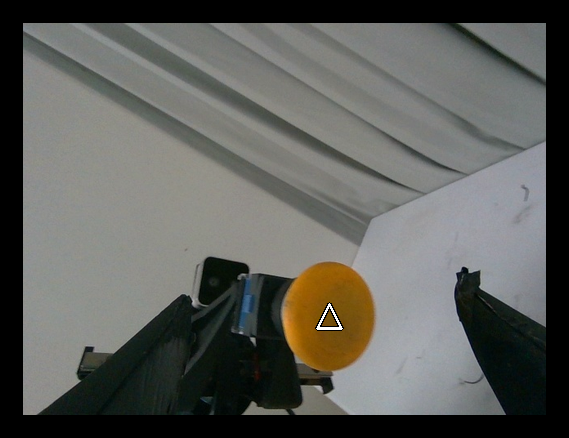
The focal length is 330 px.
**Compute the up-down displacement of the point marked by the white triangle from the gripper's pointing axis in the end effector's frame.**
Down: 0.7 inches.

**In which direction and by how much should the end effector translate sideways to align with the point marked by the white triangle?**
Right: 0.3 inches.

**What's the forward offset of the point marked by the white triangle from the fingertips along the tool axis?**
Approx. 0.3 inches.

